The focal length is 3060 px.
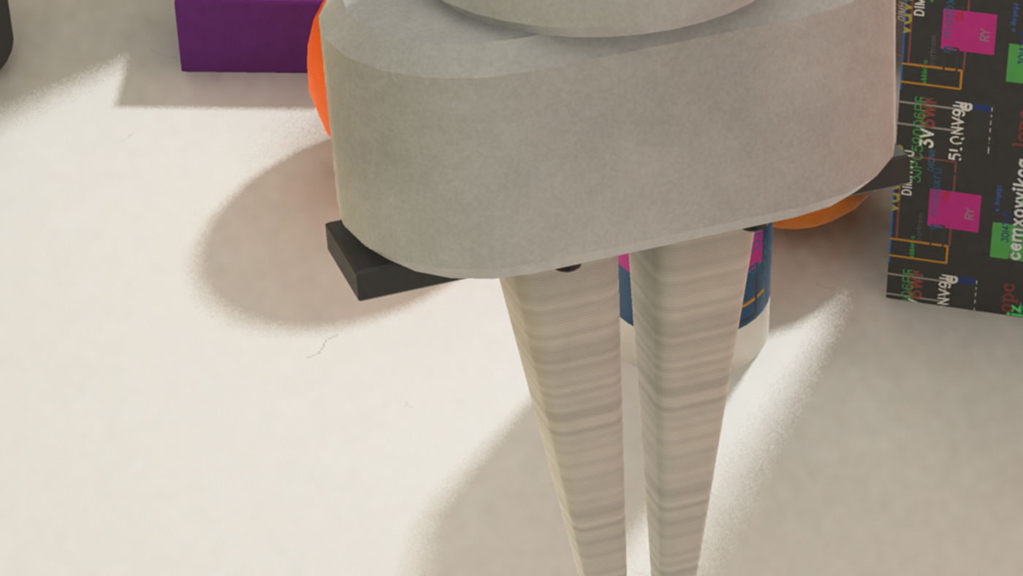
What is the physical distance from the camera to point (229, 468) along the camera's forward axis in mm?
874

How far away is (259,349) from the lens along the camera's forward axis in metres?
0.92

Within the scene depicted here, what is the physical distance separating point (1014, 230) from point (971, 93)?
4.9 cm

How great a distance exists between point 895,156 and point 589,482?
0.08 m

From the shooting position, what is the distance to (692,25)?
499mm

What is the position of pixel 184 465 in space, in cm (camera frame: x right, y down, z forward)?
(-9.3, 5.1, 87.5)

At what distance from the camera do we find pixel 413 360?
0.91 m

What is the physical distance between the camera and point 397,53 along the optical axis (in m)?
0.49

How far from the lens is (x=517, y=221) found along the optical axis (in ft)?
1.65

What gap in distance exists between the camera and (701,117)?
0.51 m

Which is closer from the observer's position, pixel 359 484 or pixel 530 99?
pixel 530 99

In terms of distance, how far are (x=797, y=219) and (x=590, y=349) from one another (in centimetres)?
40.3

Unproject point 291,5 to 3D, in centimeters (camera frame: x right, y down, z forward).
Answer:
(-7.3, -9.4, 101.5)

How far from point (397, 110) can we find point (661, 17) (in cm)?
4.6

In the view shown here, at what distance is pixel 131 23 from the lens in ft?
3.48

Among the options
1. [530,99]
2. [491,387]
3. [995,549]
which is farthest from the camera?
[491,387]

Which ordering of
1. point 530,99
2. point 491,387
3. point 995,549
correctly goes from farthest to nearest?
point 491,387 > point 995,549 > point 530,99

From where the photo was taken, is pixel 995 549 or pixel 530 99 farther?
pixel 995 549

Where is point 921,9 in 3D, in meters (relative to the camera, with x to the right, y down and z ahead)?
(0.116, -0.079, 0.863)

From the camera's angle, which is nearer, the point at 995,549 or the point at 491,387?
the point at 995,549

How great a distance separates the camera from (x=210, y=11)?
101.8 centimetres

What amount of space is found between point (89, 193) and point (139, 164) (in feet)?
0.07

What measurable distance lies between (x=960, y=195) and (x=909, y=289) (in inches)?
1.55
